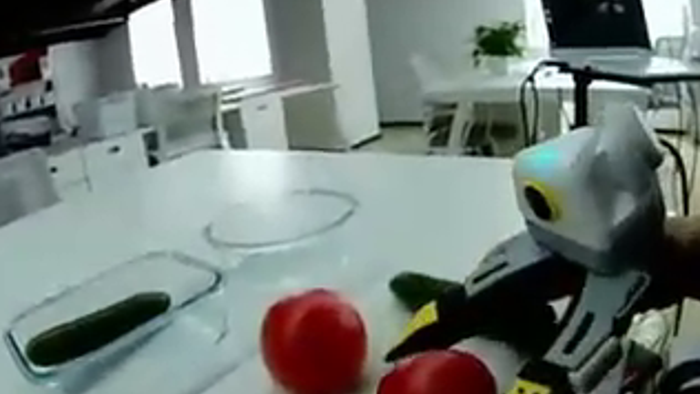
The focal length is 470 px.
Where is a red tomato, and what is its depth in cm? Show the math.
Location: (311, 330)
Edges: (262, 344), (366, 344)
Span in pixels = 366 - 262 = 104 px
Real span ≈ 7.0 cm
Distance = focal length · real span / span in pixels = 470 · 7.0 / 104 = 31.6 cm
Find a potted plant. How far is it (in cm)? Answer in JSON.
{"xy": [495, 43], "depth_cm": 270.7}
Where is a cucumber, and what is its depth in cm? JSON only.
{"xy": [60, 344], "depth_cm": 30.8}
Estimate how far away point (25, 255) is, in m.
0.654
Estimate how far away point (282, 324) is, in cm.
29.8
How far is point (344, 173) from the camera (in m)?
0.878
